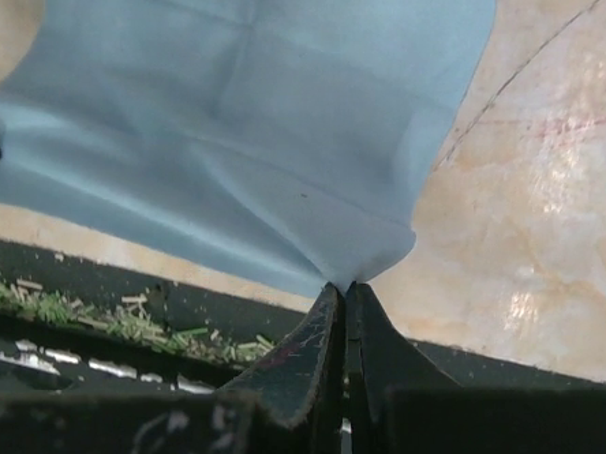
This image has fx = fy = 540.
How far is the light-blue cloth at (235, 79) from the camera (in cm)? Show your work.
Real span ~ 13.5 cm
Edges: (43, 25), (442, 138)
Span in the image = sqrt((442 - 43)**2 + (138 - 25)**2) = 415 px
Depth = focal length * real span / span in the image = 540 * 13.5 / 415 = 17.6 cm
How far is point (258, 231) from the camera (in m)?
0.153
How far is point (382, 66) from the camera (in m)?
0.165
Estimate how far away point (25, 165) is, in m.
0.149
